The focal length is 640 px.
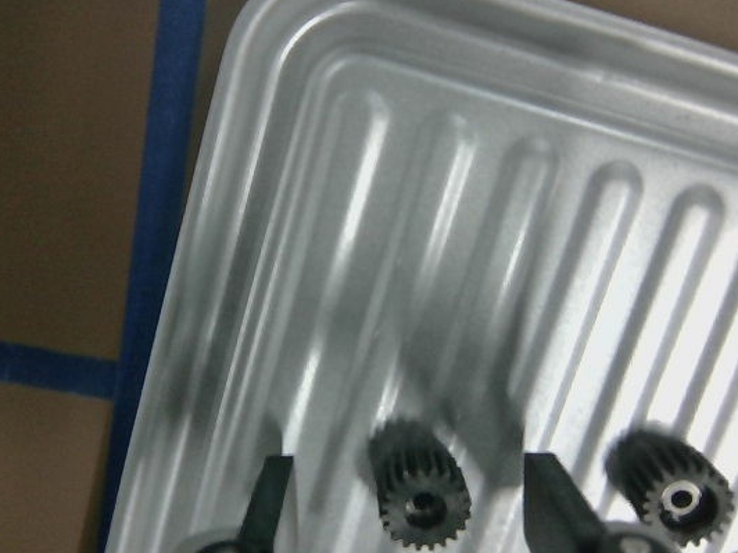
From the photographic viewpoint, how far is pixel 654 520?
15.2 centimetres

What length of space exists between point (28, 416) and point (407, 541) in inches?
3.85

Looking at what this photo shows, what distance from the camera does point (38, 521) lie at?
0.545 ft

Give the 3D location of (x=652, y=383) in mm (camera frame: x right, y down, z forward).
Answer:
(69, 26, 158)

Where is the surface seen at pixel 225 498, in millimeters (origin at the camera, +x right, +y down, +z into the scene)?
(-36, 56, 163)

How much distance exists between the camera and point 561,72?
14.1cm

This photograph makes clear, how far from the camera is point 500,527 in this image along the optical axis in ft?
0.54

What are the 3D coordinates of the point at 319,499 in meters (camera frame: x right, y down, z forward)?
(-0.012, 0.056, 0.164)

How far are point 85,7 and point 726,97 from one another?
5.68 inches

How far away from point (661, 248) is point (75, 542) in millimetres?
164

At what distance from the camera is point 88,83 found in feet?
0.47

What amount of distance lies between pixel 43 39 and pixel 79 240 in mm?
46

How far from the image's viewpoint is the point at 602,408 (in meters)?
0.16

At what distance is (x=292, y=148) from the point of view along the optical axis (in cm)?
14.5

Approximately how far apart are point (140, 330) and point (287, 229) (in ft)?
0.14

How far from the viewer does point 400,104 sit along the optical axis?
14.3 centimetres

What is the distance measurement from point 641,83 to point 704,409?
8.1 cm

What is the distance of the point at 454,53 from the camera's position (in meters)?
0.14
